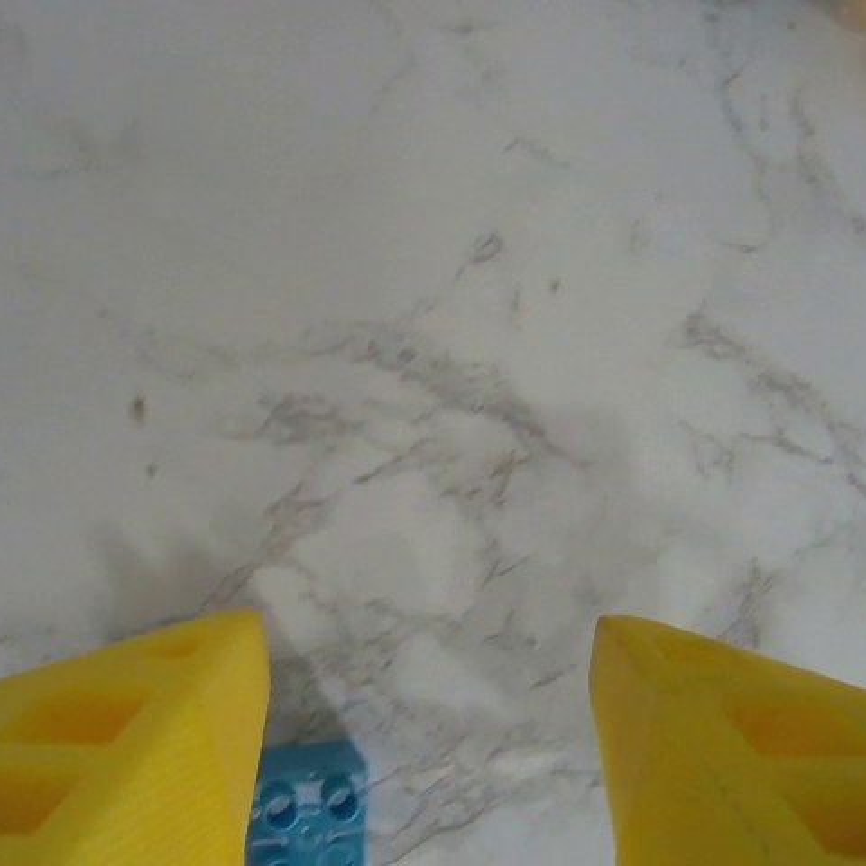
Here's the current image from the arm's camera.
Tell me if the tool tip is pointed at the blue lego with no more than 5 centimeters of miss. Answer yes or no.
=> No.
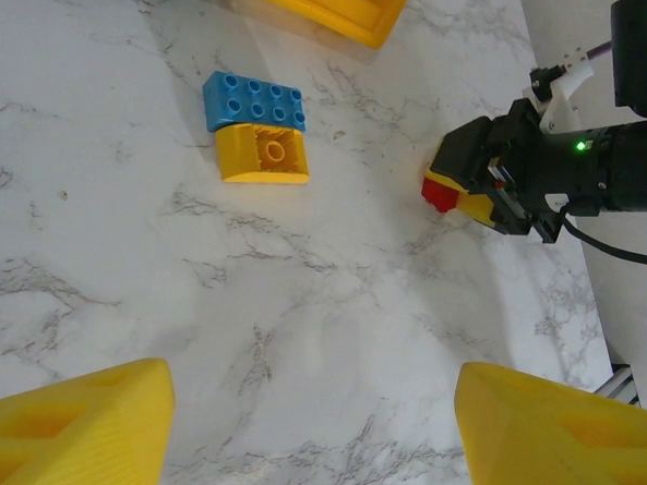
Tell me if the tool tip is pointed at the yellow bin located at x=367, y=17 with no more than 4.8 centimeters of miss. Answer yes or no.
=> No.
